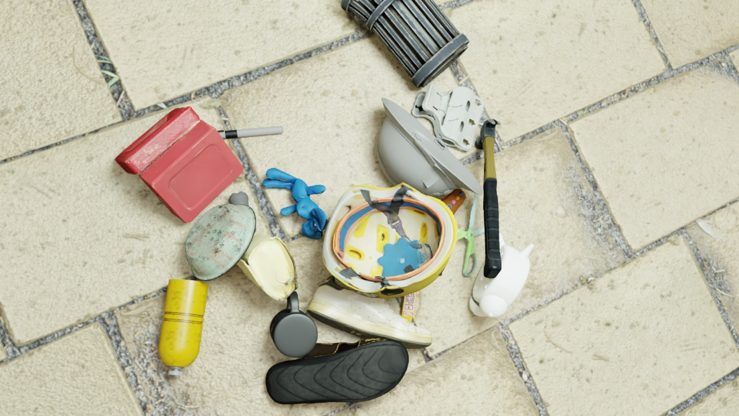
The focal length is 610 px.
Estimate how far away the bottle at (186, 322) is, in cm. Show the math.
Opposite edges: (188, 279), (176, 367)
True size across the line of sight ~ 15.7 cm
Apparent size = sqrt((188 - 176)**2 + (367 - 279)**2) = 89 px
Distance from the camera = focal length * true size / apparent size = 610 * 15.7 / 89 = 107.6 cm
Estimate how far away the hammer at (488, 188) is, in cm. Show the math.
Opposite edges: (486, 120), (489, 278)
True size across the line of sight ~ 30.5 cm
Apparent size = sqrt((489 - 486)**2 + (278 - 120)**2) = 158 px
Distance from the camera = focal length * true size / apparent size = 610 * 30.5 / 158 = 117.8 cm
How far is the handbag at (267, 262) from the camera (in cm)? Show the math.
Opposite edges: (249, 245), (296, 288)
True size across the line of sight ~ 11.4 cm
Apparent size = sqrt((296 - 249)**2 + (288 - 245)**2) = 64 px
Distance from the camera = focal length * true size / apparent size = 610 * 11.4 / 64 = 108.7 cm
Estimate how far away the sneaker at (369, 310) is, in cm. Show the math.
Opposite edges: (313, 294), (432, 341)
True size across the line of sight ~ 24.3 cm
Apparent size = sqrt((432 - 313)**2 + (341 - 294)**2) = 128 px
Distance from the camera = focal length * true size / apparent size = 610 * 24.3 / 128 = 115.8 cm
